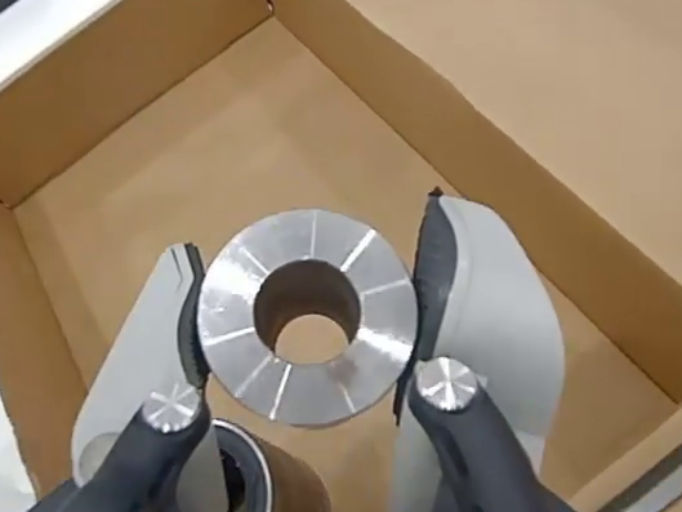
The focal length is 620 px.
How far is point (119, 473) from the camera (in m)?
0.079
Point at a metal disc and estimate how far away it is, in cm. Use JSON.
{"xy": [262, 271], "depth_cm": 10.9}
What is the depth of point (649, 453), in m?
0.159
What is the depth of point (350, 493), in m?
0.242
